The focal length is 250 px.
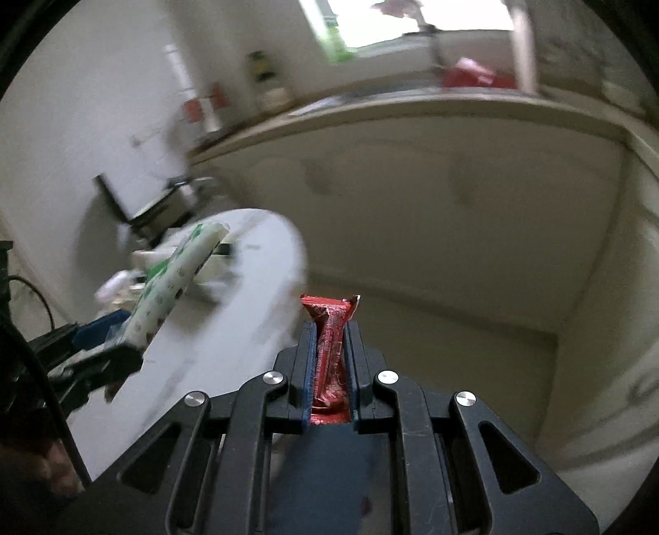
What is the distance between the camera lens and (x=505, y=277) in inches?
24.39

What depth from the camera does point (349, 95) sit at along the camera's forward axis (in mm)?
912

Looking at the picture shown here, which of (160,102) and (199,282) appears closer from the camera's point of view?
(199,282)

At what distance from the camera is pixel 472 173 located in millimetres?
490

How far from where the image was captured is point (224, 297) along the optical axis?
31.4cm

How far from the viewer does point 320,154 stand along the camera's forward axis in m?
0.713

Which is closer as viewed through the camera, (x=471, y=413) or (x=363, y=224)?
(x=471, y=413)

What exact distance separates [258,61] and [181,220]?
96.1 centimetres

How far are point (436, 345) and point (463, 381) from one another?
176 millimetres

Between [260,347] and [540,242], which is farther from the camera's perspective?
[540,242]

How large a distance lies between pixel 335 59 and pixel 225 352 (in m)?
1.321

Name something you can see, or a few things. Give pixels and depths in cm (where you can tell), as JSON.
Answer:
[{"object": "rack", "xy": [156, 210], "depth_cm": 91.9}, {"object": "red snack wrapper", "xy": [329, 341], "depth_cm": 11.3}, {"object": "checked bag", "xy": [173, 271]}]

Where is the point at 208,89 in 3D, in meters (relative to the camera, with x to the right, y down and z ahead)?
(-0.706, -1.061, 1.130)

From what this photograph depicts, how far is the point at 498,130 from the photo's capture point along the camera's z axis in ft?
1.244

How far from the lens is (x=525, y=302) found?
62.1 cm

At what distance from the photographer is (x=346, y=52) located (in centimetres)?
89.3

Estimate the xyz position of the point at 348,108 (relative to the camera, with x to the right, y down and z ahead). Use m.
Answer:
(0.057, -0.404, 0.557)

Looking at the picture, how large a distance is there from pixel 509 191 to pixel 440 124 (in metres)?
0.221
